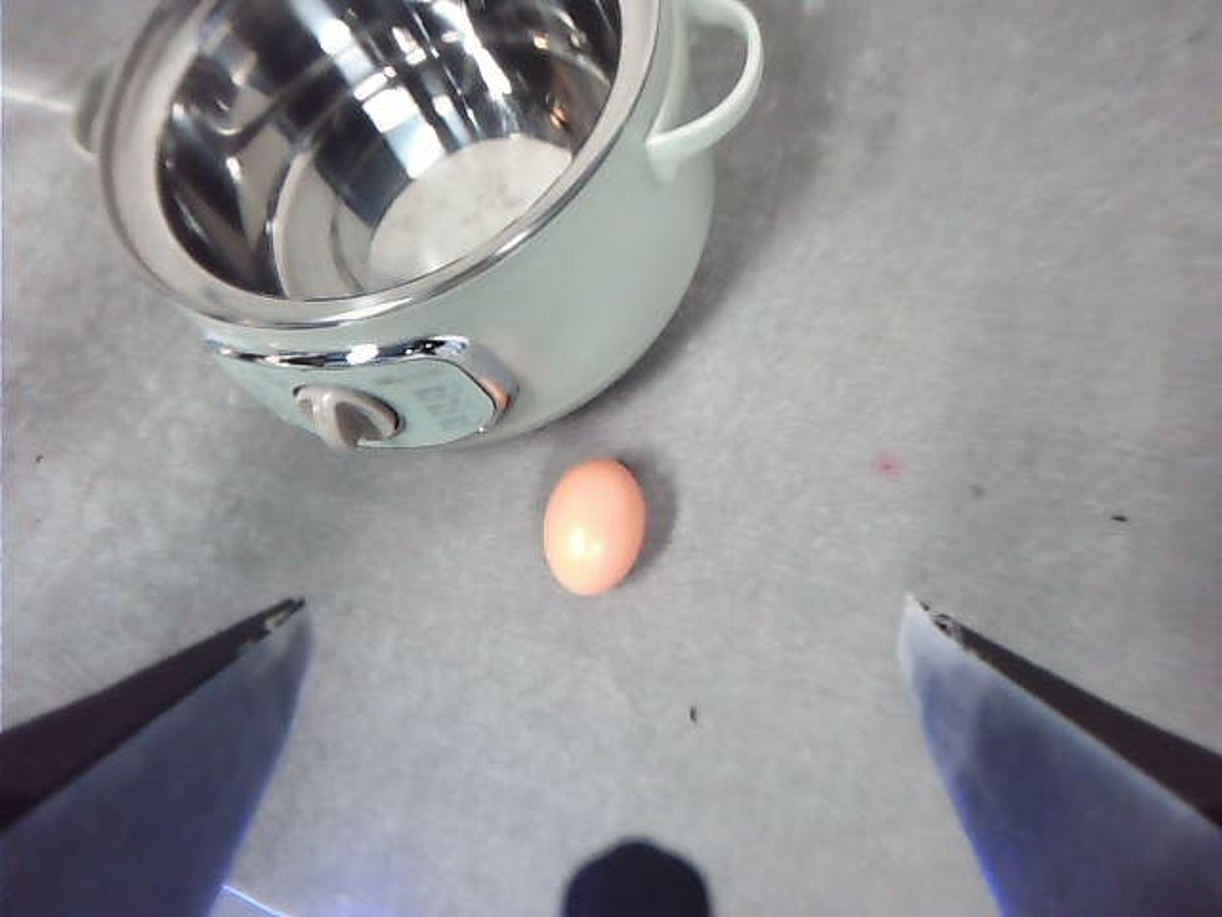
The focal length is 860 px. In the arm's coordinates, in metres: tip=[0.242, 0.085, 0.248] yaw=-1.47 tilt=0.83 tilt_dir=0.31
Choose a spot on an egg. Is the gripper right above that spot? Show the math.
Egg: pixel (594, 526)
Where the gripper would land: (747, 764)
Offset right in the picture ≈ -0.054 m
Offset up in the picture ≈ 0.089 m
Picture right, in the arm's axes = (cos(yaw), sin(yaw)) = (cos(-1.47), sin(-1.47)) = (0.101, -0.995)
Picture up, in the arm's axes = (-sin(yaw), cos(yaw)) = (0.995, 0.101)
Move = offset right · picture right + offset up · picture up = -0.054 · (0.101, -0.995) + 0.089 · (0.995, 0.101) = (0.083, 0.063) m
Target = tip + move = (0.242, 0.085) + (0.083, 0.063) = (0.325, 0.148) m
Length of the move = √(0.083² + 0.063²) = 0.104 m
Lined up (within 0.02 m)? 0.104 ≥ 0.02, so no
